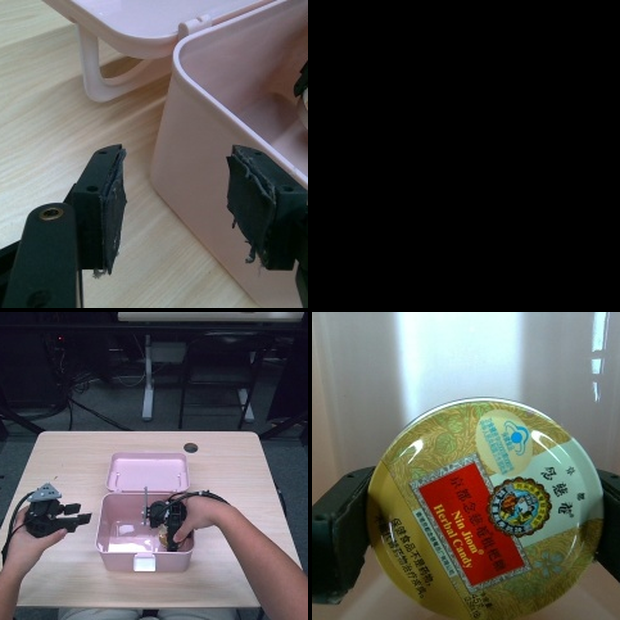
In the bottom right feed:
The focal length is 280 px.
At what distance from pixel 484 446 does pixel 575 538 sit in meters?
0.034

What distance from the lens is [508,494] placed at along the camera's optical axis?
0.230 ft

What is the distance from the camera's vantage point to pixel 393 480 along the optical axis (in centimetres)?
7.0

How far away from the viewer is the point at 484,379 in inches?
5.16

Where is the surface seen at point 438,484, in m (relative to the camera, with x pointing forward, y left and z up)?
(0.069, 0.007, -0.005)

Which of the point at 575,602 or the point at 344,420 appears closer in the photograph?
the point at 575,602

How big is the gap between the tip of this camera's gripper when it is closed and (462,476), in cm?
4.4

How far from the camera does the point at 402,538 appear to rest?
7.3 centimetres

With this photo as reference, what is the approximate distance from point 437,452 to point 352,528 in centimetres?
2.9

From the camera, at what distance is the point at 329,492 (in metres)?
0.074

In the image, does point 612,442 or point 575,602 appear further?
point 612,442

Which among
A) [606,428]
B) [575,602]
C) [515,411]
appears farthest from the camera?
[606,428]

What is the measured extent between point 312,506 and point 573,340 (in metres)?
0.123

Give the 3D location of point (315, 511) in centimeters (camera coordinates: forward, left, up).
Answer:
(6.4, 3.5, -1.1)

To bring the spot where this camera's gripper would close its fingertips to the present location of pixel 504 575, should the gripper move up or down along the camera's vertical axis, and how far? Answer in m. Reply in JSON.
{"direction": "down", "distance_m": 0.023}

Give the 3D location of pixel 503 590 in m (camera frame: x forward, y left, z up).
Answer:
(0.076, -0.010, -0.034)

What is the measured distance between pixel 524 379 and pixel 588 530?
0.081 meters

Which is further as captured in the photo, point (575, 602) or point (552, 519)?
point (575, 602)

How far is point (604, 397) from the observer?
13.2cm

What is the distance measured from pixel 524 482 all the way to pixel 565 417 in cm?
7.9

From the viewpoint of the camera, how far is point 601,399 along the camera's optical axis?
132 mm

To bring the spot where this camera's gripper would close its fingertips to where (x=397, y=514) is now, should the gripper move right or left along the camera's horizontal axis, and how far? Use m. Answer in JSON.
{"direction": "left", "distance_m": 0.021}

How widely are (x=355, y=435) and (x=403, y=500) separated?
0.082m

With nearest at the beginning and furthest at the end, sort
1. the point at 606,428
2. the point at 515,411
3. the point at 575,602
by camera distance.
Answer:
the point at 515,411
the point at 575,602
the point at 606,428

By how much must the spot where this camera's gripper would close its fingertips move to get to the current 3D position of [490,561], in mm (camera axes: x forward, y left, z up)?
(-39, -3, -19)

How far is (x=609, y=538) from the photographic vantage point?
76 mm

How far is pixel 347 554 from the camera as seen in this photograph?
6.6 centimetres
